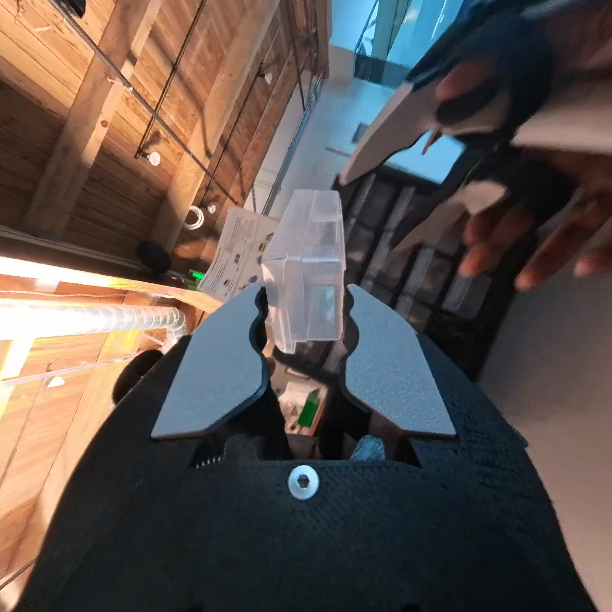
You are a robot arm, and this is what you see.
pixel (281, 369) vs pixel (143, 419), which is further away Pixel (281, 369).
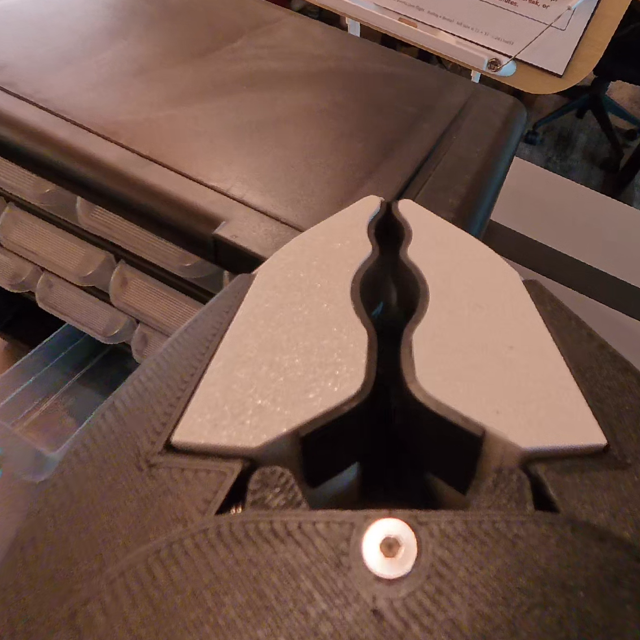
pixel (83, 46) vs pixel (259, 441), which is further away Pixel (83, 46).
